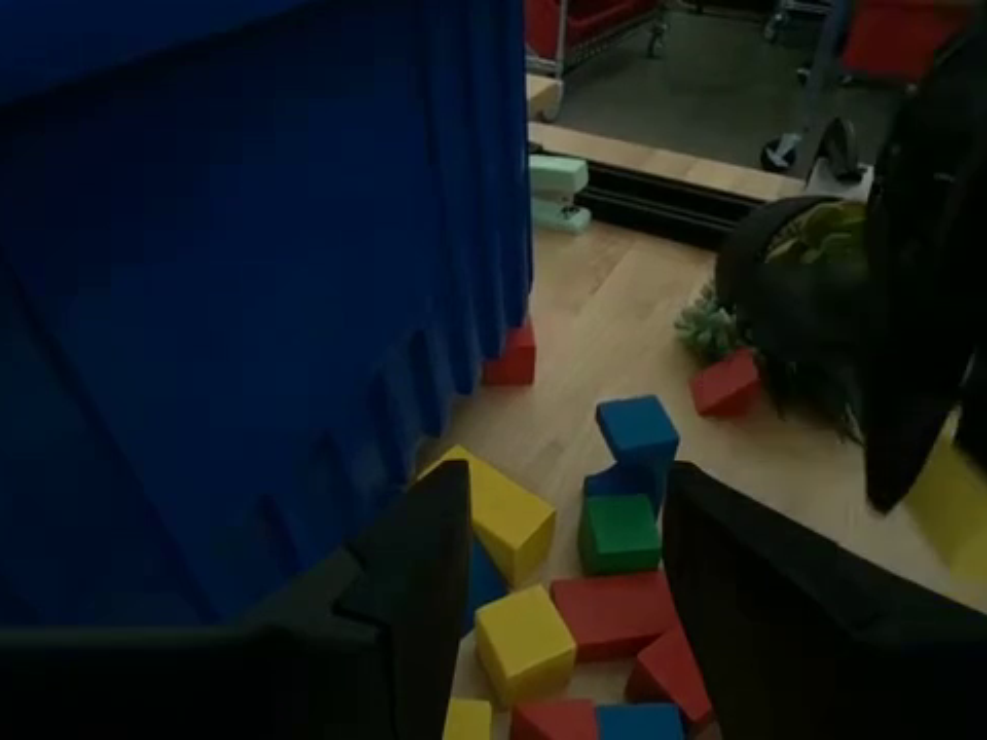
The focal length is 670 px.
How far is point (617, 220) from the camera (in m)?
0.567
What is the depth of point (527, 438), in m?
0.372
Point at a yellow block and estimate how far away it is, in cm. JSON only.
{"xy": [521, 634], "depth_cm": 25.1}
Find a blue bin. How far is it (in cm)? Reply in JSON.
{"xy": [192, 268], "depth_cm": 15.9}
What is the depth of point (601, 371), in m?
0.420
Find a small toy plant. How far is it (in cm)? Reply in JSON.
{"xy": [778, 307], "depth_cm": 21.7}
